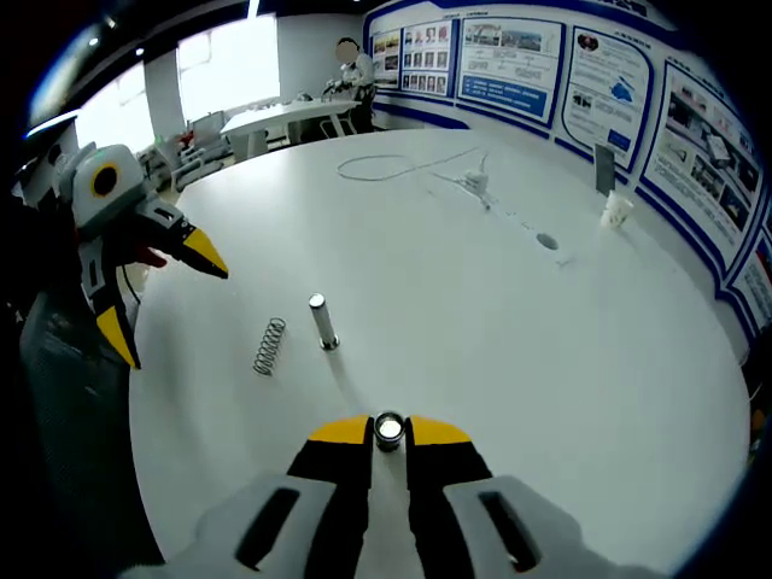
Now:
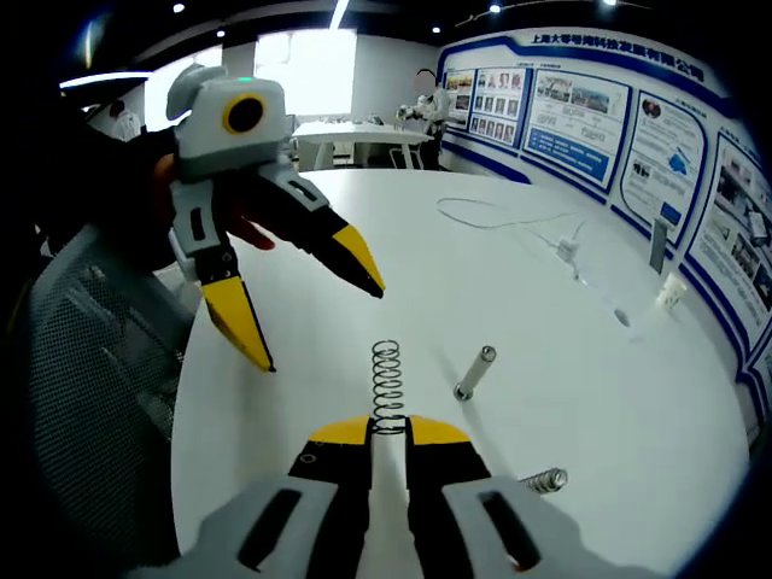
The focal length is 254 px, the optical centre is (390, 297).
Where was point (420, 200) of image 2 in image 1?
[322, 169]
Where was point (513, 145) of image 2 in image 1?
[447, 95]
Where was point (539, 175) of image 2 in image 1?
[477, 119]
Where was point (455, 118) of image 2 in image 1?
[386, 79]
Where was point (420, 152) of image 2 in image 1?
[351, 119]
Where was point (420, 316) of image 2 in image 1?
[297, 279]
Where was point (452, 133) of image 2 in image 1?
[385, 94]
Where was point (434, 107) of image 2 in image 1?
[359, 73]
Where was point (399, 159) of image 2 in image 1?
[331, 130]
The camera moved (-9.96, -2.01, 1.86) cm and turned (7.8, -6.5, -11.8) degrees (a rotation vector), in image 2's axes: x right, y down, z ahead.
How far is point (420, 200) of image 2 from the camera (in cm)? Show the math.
Match in image 1: (322, 169)
Lens distortion: too large to triangulate
Depth ~ 50.9 cm
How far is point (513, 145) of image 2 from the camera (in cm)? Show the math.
Match in image 1: (447, 95)
Lens distortion: too large to triangulate
Depth ~ 225.8 cm
